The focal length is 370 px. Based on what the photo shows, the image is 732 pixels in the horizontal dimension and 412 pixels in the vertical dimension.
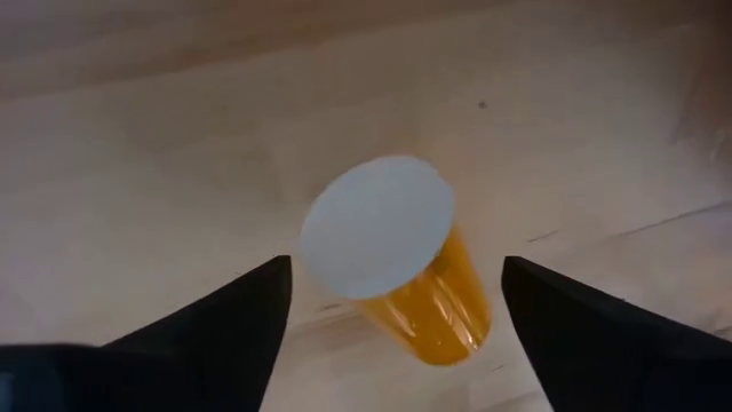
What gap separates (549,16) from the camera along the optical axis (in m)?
0.108

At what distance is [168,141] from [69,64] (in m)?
0.026

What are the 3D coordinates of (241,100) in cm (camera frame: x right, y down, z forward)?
(-3.4, -2.9, 9.9)

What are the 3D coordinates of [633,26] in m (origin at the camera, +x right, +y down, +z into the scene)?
(0.085, -0.058, 0.117)

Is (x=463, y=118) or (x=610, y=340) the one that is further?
(x=463, y=118)

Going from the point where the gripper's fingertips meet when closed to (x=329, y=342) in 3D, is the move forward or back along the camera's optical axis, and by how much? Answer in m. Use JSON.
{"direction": "forward", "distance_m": 0.058}

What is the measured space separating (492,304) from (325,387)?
94 mm

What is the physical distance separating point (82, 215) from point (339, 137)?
3.04 inches

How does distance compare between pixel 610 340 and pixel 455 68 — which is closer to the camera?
pixel 610 340

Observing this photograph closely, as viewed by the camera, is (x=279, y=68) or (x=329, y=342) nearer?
(x=279, y=68)

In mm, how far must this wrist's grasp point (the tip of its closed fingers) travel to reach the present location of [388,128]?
45

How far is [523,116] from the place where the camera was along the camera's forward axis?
12.5cm

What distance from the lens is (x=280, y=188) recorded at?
117 millimetres

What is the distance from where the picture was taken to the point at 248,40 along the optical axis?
9.2cm

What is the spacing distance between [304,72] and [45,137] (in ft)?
0.220

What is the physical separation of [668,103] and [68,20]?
7.45 inches

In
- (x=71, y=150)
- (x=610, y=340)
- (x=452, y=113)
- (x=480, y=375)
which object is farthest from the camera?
(x=480, y=375)

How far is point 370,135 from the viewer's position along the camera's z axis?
115 mm

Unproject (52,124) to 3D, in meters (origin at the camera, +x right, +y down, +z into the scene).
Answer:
(-0.078, -0.021, 0.091)

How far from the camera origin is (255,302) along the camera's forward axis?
0.078 meters

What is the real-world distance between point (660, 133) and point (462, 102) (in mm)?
92

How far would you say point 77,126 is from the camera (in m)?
0.092

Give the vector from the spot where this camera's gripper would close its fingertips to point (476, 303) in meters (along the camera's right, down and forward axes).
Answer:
(0.024, 0.011, 0.008)

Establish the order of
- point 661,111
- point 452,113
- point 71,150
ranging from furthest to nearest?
point 661,111 → point 452,113 → point 71,150

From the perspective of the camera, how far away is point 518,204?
0.487ft

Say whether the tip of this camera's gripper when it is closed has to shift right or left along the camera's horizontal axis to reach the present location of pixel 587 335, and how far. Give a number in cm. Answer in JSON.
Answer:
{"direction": "right", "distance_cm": 3.3}

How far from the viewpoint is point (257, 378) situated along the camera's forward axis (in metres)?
0.081
